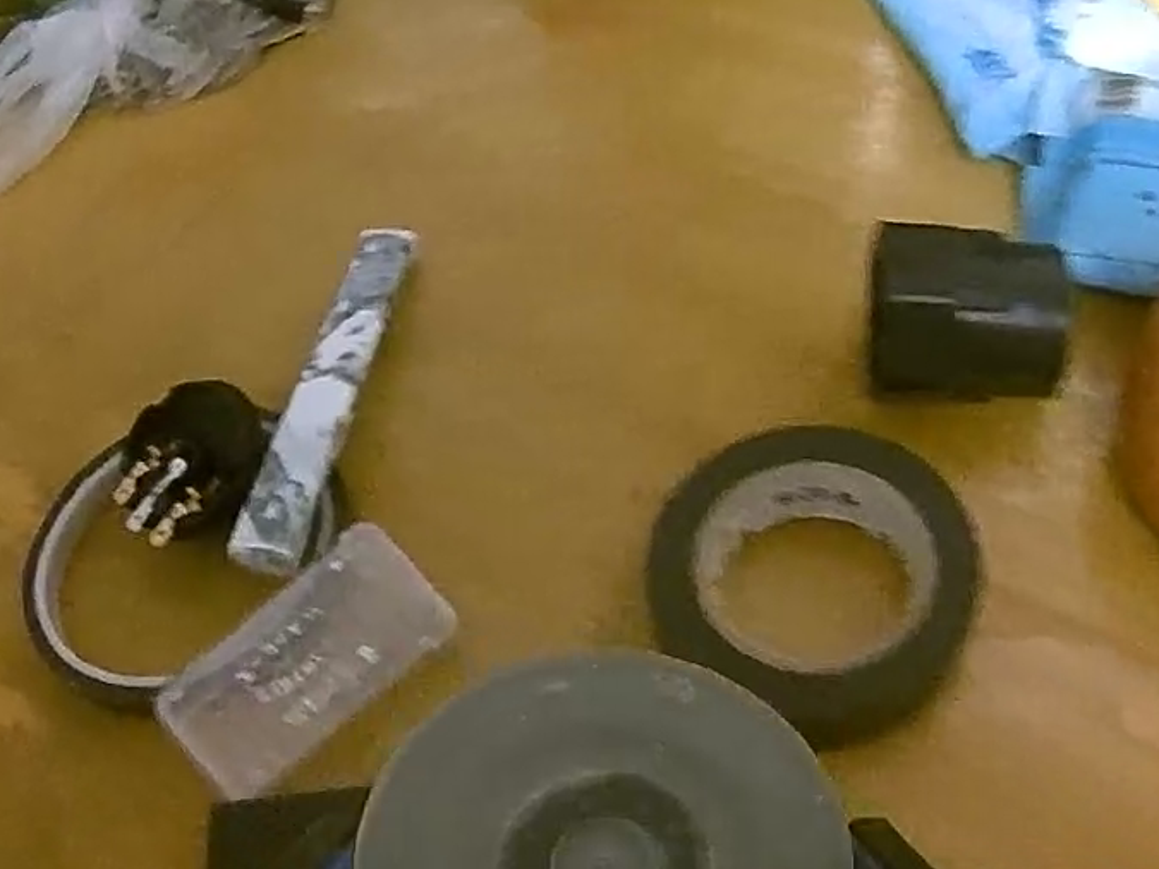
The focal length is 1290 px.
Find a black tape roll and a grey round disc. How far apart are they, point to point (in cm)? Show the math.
Black tape roll: pixel (773, 480), depth ≈ 28.9 cm
Grey round disc: pixel (610, 859), depth ≈ 12.4 cm
Gap across the image ≈ 5.8 cm
Depth gap = 28.9 - 12.4 = 16.5 cm
Total distance = √(gap across the image² + depth gap²) = √(5.8² + 16.5²) = 17.5 cm
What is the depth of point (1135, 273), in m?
0.30
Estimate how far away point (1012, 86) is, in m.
0.34
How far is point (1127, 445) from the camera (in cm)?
27.9
